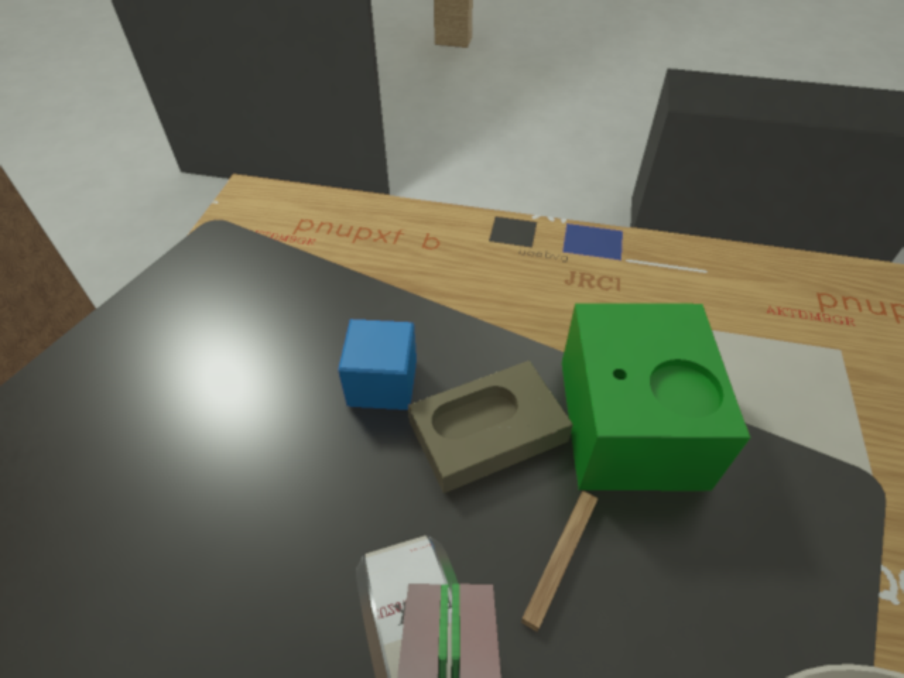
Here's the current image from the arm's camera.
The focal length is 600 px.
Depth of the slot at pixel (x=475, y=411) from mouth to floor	10 millimetres
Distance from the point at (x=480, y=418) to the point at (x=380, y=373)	63 millimetres
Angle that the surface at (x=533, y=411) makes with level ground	0°
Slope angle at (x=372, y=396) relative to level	90°
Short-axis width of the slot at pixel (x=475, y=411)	25 millimetres
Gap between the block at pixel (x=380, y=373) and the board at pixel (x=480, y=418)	7 millimetres
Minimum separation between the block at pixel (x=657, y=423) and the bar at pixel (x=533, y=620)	4 millimetres
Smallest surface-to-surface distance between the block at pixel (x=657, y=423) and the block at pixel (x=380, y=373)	91 millimetres
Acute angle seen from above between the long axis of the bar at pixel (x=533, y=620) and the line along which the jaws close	61°
